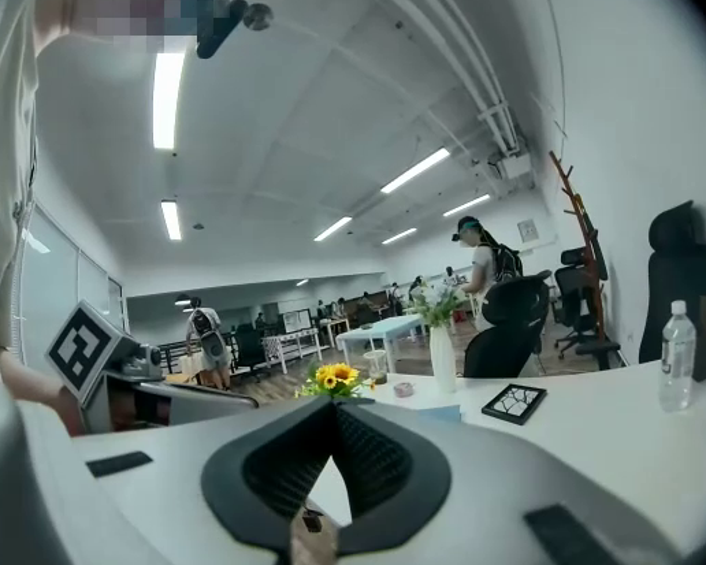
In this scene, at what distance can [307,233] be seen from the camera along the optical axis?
5488 mm

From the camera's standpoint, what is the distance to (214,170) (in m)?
2.757

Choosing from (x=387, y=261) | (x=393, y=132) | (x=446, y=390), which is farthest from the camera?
(x=387, y=261)

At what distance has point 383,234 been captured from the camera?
6428mm

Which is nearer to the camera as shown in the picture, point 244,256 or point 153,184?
point 153,184

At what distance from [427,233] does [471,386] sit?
614.2 cm

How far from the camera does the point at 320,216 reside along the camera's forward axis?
523.3 centimetres

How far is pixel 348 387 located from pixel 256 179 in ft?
13.004

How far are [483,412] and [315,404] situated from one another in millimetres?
523

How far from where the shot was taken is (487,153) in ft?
10.586

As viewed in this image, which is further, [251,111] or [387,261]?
[387,261]

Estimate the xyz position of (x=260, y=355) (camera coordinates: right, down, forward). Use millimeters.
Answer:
(-1872, 1483, 3785)

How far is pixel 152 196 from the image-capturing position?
2.569 metres

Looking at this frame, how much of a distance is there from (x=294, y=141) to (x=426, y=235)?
15.125ft

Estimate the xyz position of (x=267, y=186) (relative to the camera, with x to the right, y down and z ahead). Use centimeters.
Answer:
(-162.5, -188.8, 360.7)

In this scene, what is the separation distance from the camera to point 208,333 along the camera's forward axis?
2.405 meters

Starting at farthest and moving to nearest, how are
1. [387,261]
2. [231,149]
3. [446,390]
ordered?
1. [387,261]
2. [231,149]
3. [446,390]

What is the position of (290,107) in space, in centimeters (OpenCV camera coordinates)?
(-76.2, -233.8, 219.6)

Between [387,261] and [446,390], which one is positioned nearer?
[446,390]

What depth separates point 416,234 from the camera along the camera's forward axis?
246.00 inches

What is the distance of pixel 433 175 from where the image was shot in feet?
13.995

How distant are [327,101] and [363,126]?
720 millimetres

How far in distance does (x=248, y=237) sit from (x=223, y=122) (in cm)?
294.9
